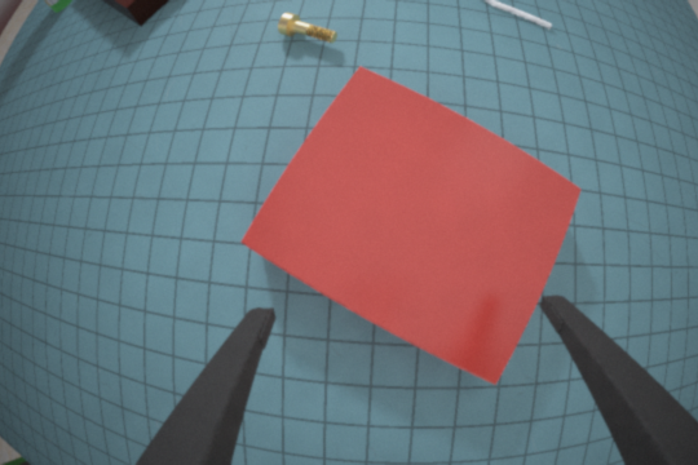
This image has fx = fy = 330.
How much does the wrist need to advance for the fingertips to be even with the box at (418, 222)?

Along the gripper's pointing direction, the box at (418, 222) lies ahead of the fingertips by 43 millimeters.

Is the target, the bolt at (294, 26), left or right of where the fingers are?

In this image, the bolt at (294, 26) sits on the gripper's left.

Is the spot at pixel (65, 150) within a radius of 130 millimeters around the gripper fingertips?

nope

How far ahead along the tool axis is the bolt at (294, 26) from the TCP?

The approach-axis offset between the TCP and the bolt at (294, 26) is 129 millimeters.

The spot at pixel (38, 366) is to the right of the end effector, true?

nope

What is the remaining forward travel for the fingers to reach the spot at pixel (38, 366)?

The approach-axis offset between the TCP and the spot at pixel (38, 366) is 9 millimeters.

